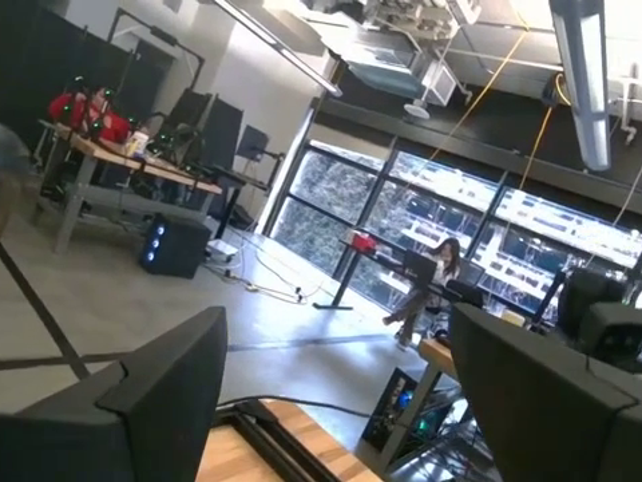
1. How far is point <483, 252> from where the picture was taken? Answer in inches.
173 in
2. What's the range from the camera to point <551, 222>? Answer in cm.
415 cm
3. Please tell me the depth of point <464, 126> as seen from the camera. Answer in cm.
468 cm
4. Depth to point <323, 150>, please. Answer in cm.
552 cm
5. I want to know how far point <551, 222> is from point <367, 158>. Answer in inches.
83 in
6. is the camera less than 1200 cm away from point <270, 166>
yes
